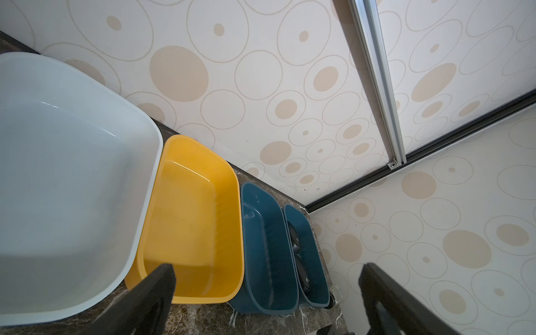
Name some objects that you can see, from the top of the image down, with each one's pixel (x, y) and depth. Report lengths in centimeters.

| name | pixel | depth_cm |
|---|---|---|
| yellow plastic bin | [192, 224] | 33.8 |
| blue plastic bin | [270, 286] | 42.3 |
| blue plastic bin | [318, 296] | 50.5 |

